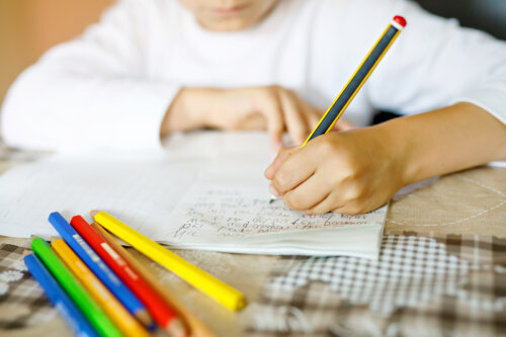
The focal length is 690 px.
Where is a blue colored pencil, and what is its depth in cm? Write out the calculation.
Pixel: (100, 269)
Endpoints: (51, 214), (154, 327)
Size in the image = √((154 - 51)² + (327 - 214)²) = 153 px
True size ≈ 10.1 cm
Distance from the camera = focal length × true size / size in the image = 690 × 10.1 / 153 = 45.5 cm
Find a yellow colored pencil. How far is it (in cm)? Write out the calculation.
Pixel: (173, 263)
Endpoints: (90, 211), (244, 306)
Size in the image = √((244 - 90)² + (306 - 211)²) = 181 px
True size ≈ 12.0 cm
Distance from the camera = focal length × true size / size in the image = 690 × 12.0 / 181 = 45.7 cm
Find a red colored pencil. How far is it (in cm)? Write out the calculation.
Pixel: (132, 279)
Endpoints: (73, 218), (184, 335)
Size in the image = √((184 - 73)² + (335 - 218)²) = 161 px
True size ≈ 10.1 cm
Distance from the camera = focal length × true size / size in the image = 690 × 10.1 / 161 = 43.3 cm
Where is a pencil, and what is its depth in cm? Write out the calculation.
Pixel: (356, 82)
Endpoints: (269, 203), (403, 17)
Size in the image = √((403 - 269)² + (203 - 17)²) = 229 px
True size ≈ 16.8 cm
Distance from the camera = focal length × true size / size in the image = 690 × 16.8 / 229 = 50.6 cm
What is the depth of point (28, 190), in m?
0.596
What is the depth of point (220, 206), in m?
0.559
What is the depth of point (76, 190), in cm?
59.4
